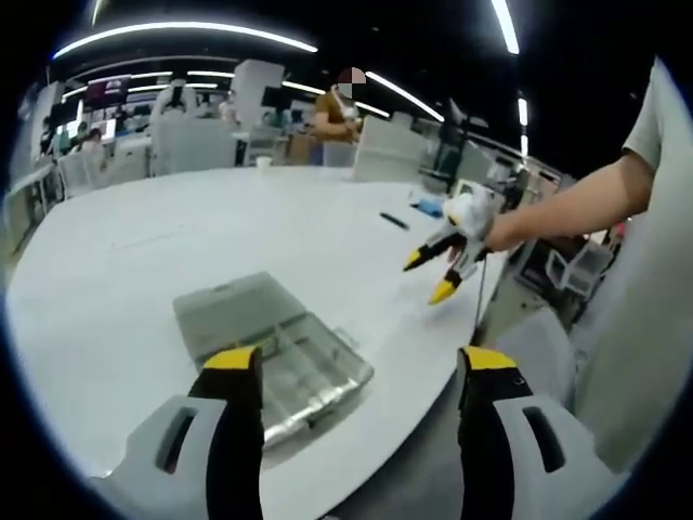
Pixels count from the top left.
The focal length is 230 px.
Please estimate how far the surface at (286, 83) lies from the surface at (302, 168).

14.6 ft

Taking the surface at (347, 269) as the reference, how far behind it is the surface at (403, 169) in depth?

3.3 ft

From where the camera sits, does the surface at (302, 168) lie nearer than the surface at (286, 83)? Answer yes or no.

Yes

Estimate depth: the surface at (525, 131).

11.9 ft

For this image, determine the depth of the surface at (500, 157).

14.1 ft

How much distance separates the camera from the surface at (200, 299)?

0.9 ft

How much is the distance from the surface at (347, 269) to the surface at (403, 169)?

4.0 ft

